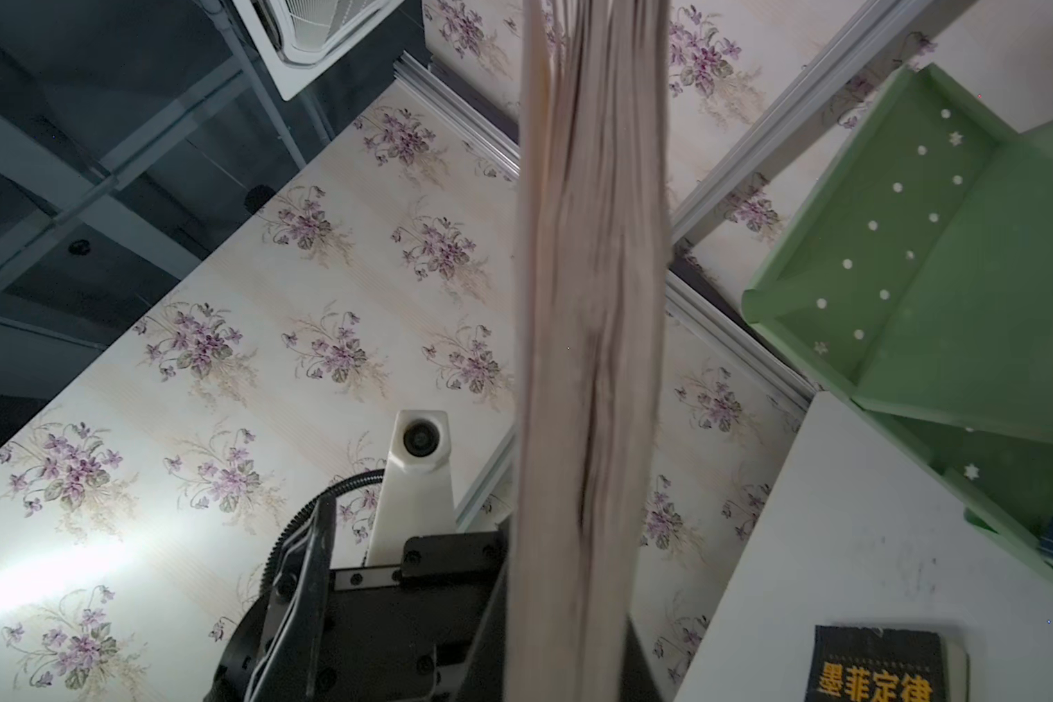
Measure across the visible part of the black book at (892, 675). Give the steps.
Actual span ≈ 14.4 cm
Edges: (810, 675), (966, 675)
Span in pixels = 966 − 810 = 156 px
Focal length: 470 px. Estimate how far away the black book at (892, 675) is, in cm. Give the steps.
Depth = focal length × actual span / span in pixels = 470 × 14.4 / 156 = 43.4 cm
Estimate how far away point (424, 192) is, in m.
0.840
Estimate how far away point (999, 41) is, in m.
0.388
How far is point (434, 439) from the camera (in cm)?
29.1
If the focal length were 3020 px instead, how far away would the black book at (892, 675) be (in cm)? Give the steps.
Depth = focal length × actual span / span in pixels = 3020 × 14.4 / 156 = 278.8 cm
